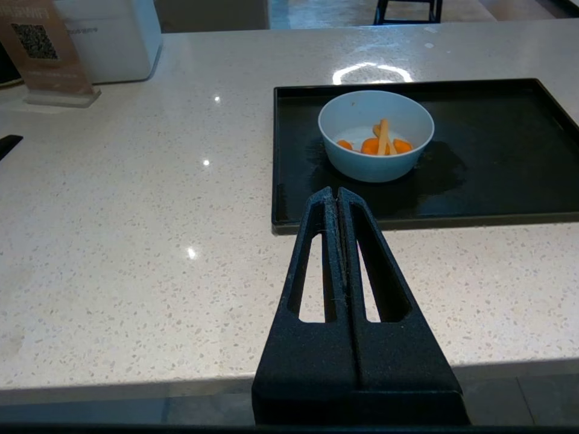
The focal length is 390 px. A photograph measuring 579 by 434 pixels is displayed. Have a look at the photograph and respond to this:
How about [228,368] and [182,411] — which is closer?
[228,368]

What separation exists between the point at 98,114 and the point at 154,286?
306mm

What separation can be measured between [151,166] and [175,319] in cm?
20.6

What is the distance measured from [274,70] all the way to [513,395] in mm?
1031

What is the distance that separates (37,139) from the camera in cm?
50.3

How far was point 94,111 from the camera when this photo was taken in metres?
0.540

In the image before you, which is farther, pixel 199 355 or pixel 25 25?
pixel 25 25

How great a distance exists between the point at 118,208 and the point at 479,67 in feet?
1.792

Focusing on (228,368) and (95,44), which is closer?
(228,368)

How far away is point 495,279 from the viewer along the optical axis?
1.115ft

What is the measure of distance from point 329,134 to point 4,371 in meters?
0.369

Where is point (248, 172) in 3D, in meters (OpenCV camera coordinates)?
(-0.047, -0.050, 0.447)

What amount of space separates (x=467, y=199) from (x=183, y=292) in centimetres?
29.4

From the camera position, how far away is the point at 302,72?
0.593m

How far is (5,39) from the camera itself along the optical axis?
1.644 ft

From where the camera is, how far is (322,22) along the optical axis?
2.682m

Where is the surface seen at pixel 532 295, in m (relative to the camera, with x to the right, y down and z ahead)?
(0.207, 0.067, 0.328)

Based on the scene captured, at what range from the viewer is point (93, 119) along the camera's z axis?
0.527 meters

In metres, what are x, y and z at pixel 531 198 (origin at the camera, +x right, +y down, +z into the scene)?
(0.251, -0.020, 0.401)

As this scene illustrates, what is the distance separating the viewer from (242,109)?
533mm

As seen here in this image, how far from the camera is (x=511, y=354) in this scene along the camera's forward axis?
0.295 metres

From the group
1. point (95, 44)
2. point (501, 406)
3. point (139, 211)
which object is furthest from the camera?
point (501, 406)

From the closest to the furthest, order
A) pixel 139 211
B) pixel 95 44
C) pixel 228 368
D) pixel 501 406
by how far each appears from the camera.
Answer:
1. pixel 228 368
2. pixel 139 211
3. pixel 95 44
4. pixel 501 406
